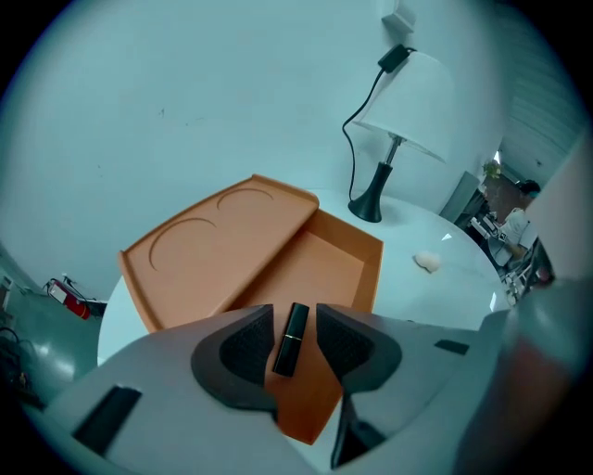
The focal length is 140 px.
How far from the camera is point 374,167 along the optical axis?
41.6 centimetres

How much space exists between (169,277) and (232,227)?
8.8 cm

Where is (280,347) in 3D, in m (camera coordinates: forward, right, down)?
(0.128, -0.016, 0.119)

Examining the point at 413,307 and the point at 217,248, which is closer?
the point at 217,248

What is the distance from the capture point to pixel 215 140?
10.12 inches

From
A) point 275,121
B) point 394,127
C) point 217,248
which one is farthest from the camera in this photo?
point 275,121

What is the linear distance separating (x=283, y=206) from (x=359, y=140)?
339 mm

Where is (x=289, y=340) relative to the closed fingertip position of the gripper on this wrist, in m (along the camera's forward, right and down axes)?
(0.018, -0.014, 0.055)

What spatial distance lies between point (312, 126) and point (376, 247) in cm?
31.3

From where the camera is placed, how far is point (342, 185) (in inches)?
17.19

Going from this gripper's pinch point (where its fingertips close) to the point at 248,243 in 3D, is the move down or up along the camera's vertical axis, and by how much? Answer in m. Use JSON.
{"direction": "up", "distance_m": 0.047}

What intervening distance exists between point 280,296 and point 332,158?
381 millimetres

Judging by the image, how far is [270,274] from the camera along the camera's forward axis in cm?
19.4

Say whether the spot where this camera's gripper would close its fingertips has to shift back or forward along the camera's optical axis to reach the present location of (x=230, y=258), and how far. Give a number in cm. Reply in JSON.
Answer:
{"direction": "forward", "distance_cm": 2.3}

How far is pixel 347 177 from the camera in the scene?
0.42 meters

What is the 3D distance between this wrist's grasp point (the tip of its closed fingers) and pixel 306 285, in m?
0.08

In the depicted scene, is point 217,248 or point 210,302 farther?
point 217,248

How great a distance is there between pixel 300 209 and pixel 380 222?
261mm

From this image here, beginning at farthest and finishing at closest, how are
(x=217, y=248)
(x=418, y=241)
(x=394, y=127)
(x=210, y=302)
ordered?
(x=418, y=241) > (x=394, y=127) > (x=217, y=248) > (x=210, y=302)

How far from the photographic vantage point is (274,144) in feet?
0.99

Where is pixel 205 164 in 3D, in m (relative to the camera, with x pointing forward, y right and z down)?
(0.286, -0.220, -0.178)

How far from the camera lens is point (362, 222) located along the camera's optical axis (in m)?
0.33

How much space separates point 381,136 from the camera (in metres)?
0.34

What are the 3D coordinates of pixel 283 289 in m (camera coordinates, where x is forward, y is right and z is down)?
(0.181, -0.016, 0.071)

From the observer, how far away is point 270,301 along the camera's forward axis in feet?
0.55

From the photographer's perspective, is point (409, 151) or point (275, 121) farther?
point (409, 151)

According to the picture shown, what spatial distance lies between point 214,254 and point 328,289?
0.15 m
